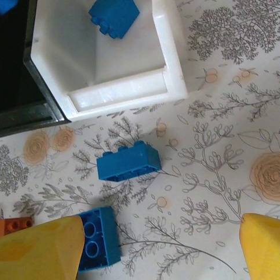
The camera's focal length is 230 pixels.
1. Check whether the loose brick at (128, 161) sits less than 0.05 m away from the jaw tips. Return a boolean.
false
